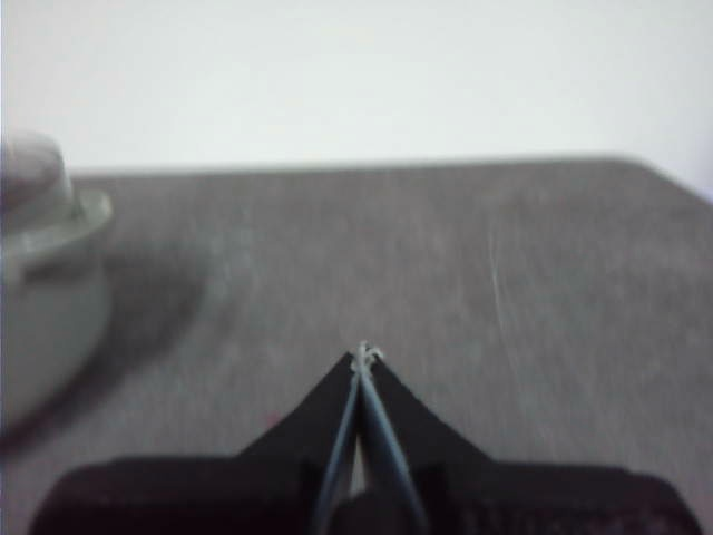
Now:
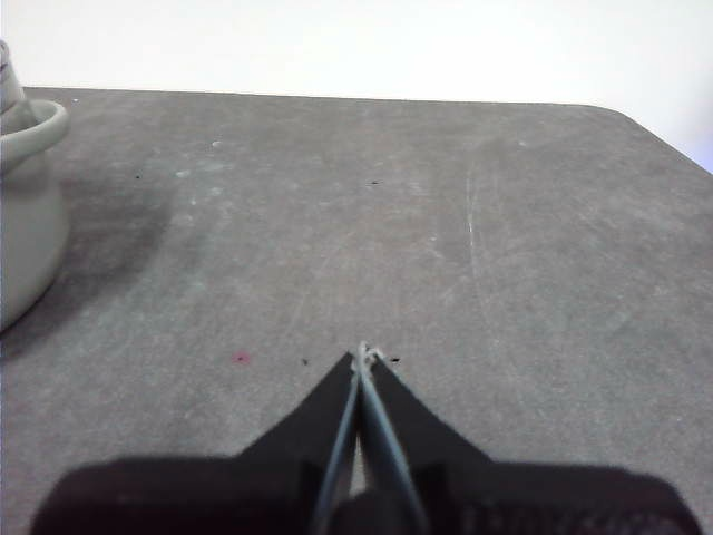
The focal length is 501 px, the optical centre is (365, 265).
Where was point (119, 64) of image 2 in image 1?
[160, 149]
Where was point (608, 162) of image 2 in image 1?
[630, 209]
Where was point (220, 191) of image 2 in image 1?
[252, 260]
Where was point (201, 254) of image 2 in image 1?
[234, 321]
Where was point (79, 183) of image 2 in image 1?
[123, 260]
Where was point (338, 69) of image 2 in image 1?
[359, 140]
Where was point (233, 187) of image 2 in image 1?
[264, 256]
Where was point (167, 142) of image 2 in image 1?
[203, 217]
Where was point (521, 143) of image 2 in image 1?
[541, 196]
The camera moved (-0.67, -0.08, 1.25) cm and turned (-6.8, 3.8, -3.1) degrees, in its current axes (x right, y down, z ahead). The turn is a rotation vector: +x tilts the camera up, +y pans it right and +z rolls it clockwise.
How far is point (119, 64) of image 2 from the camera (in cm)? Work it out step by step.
Match in image 1: (160, 149)
Lens distortion: small
Corrected for the turn = (160, 149) rotated by (6.8, -3.8, 3.1) degrees = (120, 67)
Parallax in y = 67 - 64 = 3 px, too small to triangulate
Depth ~ 68.6 cm
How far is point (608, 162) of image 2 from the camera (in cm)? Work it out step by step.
Match in image 1: (630, 209)
Lens distortion: small
Corrected for the turn = (630, 209) rotated by (6.8, -3.8, 3.1) degrees = (597, 164)
Parallax in x = 597 - 608 = -11 px
Pixels from centre = 597 - 365 = 232 px
Depth = (focal length * move right - pixels from centre * move ahead) / parallax = (501 * (-0.67) - 232 * 1.25) / (-11) = (-335.67 - 290) / (-11) = -625.67 / (-11) = 56.9 cm
